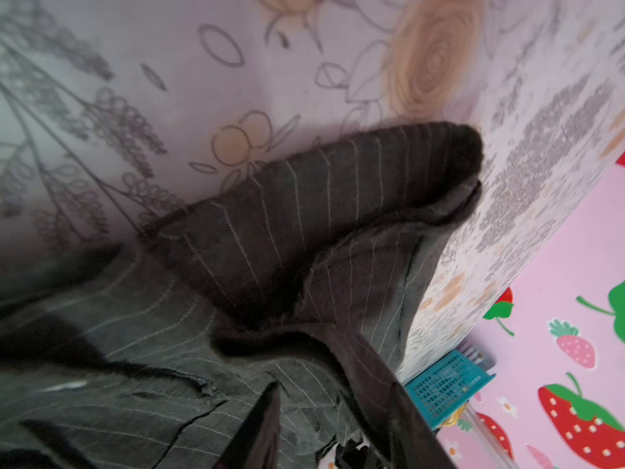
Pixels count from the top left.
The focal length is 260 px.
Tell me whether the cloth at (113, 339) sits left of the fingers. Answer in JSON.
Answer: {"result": true}
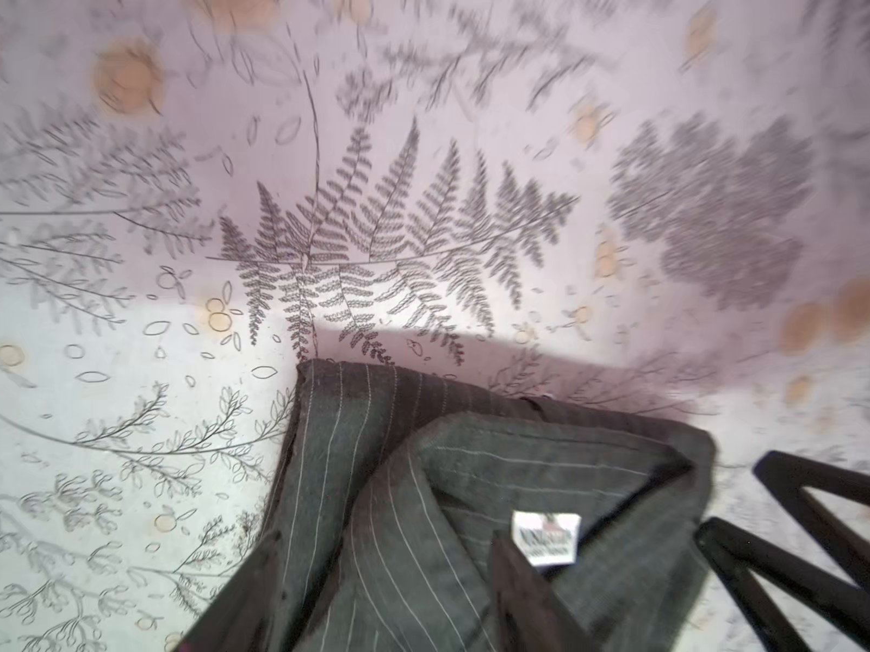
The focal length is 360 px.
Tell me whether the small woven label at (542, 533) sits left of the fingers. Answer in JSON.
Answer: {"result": false}
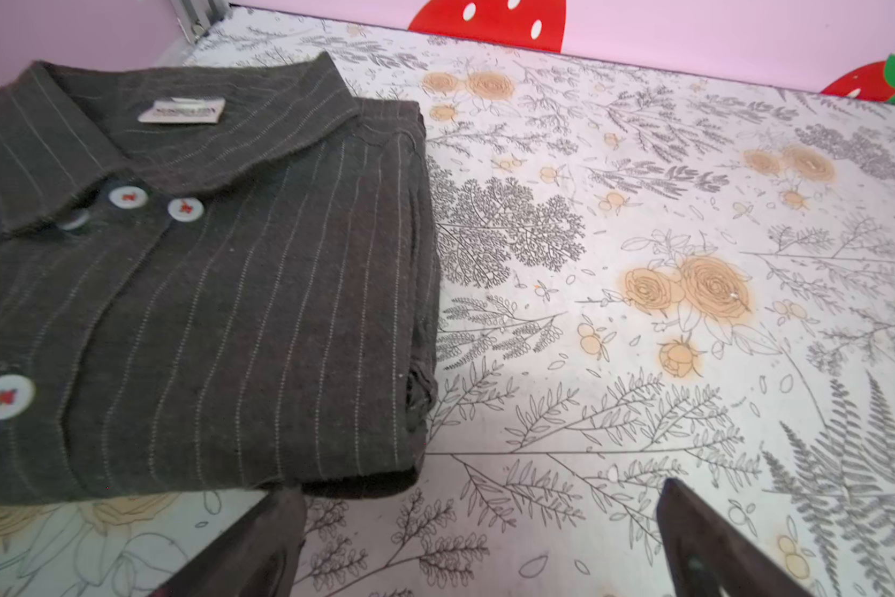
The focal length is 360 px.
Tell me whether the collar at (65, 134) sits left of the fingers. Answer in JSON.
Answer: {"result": true}
